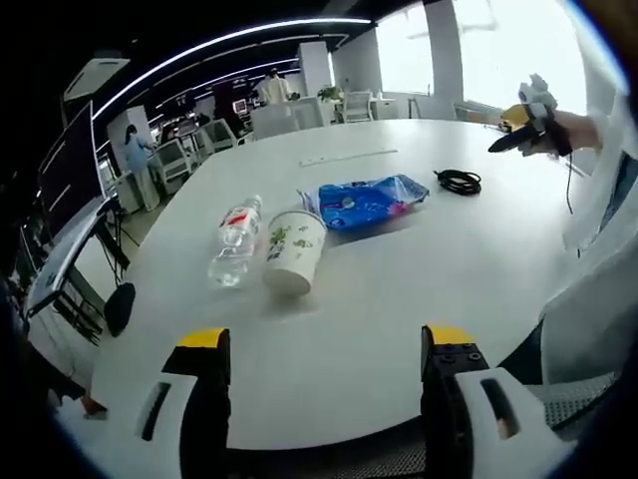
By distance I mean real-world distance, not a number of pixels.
Length of the straight line joining point (418, 286) and point (288, 306)? Roughly is fine.
Answer: They're about 147 millimetres apart.
Depth estimate for point (438, 118), please. Roughly is fine.
Answer: Around 1269 millimetres.
Depth to point (306, 416), please. Roughly is fine.
Answer: Looks like 128 millimetres.
